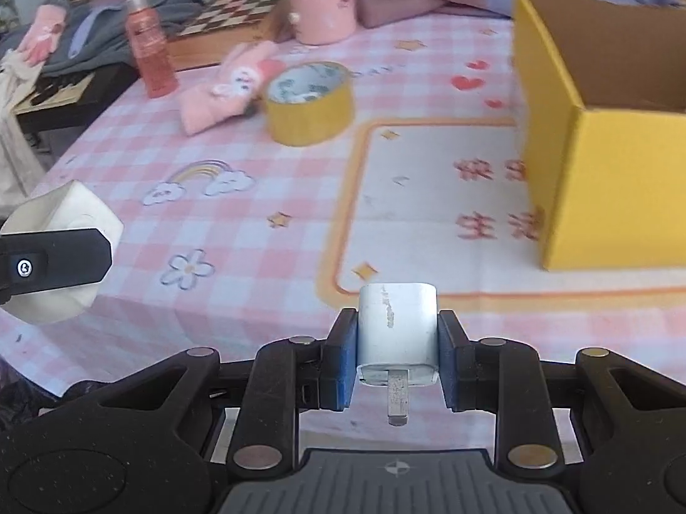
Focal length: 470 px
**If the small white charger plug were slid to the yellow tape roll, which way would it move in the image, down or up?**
up

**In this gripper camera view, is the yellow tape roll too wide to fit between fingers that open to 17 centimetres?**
nope

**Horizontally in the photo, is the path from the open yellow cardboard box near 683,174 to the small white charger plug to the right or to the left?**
left

